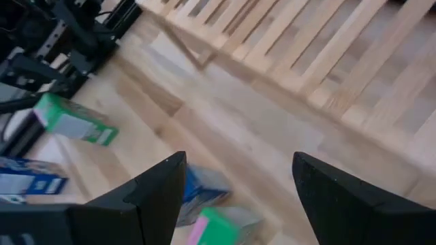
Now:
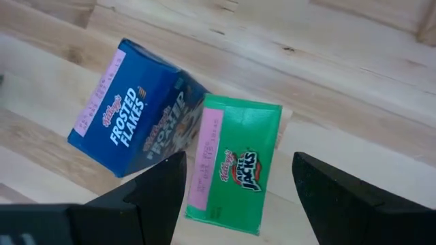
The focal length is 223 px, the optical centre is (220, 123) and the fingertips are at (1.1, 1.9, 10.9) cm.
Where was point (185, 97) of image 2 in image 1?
[200, 196]
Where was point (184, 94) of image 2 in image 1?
[201, 195]
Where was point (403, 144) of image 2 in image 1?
out of view
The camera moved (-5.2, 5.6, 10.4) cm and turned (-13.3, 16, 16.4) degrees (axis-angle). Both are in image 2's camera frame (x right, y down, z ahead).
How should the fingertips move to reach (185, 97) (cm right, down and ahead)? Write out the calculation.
Match in image 1: (200, 196)
Lens distortion: small
Corrected for the turn = (200, 196) rotated by (13.3, -16, -16.4) degrees = (152, 156)
Parallax in y = 156 - 97 = 59 px
Pixels from centre = 156 - 123 = 33 px
Depth = (focal length × move down - pixels from centre × move ahead) / parallax = (223 × 5.6 - 33 × 10.4) / 59 = (1248.8 - 343.2) / 59 = 905.6 / 59 = 15.3 cm
Right of the camera = (x - centre x) × depth / focal length = (185 - 220) × 15.3 / 223 = -2.4 cm
Down from the camera = (y - centre y) × depth / focal length = (97 - 123) × 15.3 / 223 = -1.8 cm
Offset = (right, down, depth) - fingertips = (-2.4, -1.8, 15.3) - (1.1, 1.9, 10.9) = (-3.5, -3.7, 4.4) cm
Between the fingers? no
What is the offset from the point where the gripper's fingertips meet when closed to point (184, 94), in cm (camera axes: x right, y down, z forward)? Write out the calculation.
Match in image 1: (201, 195)
Lens distortion: small
Corrected for the turn = (201, 195) rotated by (13.3, -16, -16.4) degrees = (153, 155)
Parallax in y = 155 - 94 = 61 px
Pixels from centre = 155 - 123 = 32 px
Depth = (focal length × move down - pixels from centre × move ahead) / parallax = (223 × 5.6 - 32 × 10.4) / 61 = (1248.8 - 332.8) / 61 = 916 / 61 = 15.0 cm
Right of the camera = (x - centre x) × depth / focal length = (184 - 220) × 15.0 / 223 = -2.4 cm
Down from the camera = (y - centre y) × depth / focal length = (94 - 123) × 15.0 / 223 = -2.0 cm
Offset = (right, down, depth) - fingertips = (-2.4, -2.0, 15.0) - (1.1, 1.9, 10.9) = (-3.5, -3.9, 4.1) cm
Between the fingers? no
